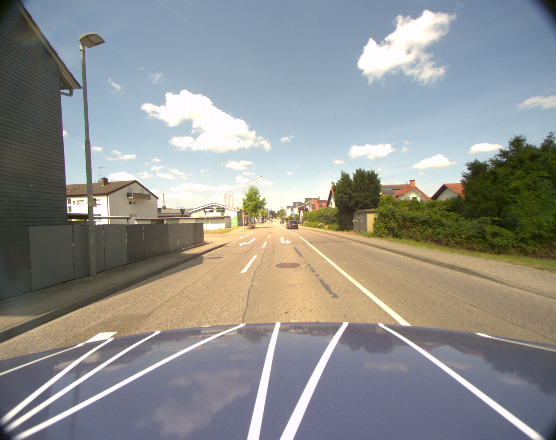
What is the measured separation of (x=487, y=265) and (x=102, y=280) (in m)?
11.6

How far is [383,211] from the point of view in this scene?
1420 cm

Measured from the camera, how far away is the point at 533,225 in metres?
11.8

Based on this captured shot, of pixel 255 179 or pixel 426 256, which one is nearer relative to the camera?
pixel 426 256

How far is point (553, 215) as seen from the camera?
38.2 ft

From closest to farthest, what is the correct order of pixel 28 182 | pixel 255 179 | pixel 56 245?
pixel 56 245
pixel 28 182
pixel 255 179

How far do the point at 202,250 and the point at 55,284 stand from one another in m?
6.68

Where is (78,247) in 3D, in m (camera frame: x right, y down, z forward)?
(-5.38, 0.75, 5.41)

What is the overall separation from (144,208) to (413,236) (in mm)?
49564

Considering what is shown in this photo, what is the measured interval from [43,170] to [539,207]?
2505cm

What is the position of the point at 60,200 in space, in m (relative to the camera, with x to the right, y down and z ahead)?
(-8.28, -0.73, 7.68)

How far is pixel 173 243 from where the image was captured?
10219 mm

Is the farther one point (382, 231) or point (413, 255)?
point (382, 231)

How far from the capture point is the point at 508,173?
13299 mm

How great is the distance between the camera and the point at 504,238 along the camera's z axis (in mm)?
12263

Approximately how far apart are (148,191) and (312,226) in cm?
3752

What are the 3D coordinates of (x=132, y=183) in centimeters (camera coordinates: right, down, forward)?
(-3002, -764, 4160)

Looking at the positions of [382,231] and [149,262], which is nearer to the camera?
[149,262]

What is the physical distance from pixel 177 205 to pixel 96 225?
41.4 feet

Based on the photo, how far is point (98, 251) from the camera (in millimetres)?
5995

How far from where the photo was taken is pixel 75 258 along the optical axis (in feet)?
17.5

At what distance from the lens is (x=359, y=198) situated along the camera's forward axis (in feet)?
62.6

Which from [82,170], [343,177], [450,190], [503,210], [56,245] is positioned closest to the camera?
[56,245]
